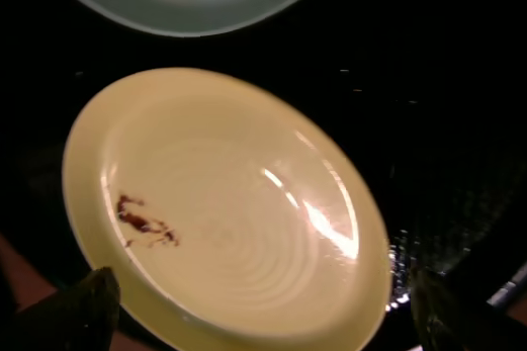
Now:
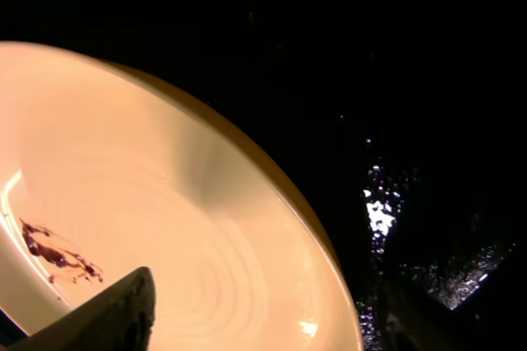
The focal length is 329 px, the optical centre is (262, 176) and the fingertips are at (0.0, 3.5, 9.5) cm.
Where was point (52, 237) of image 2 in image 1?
[144, 206]
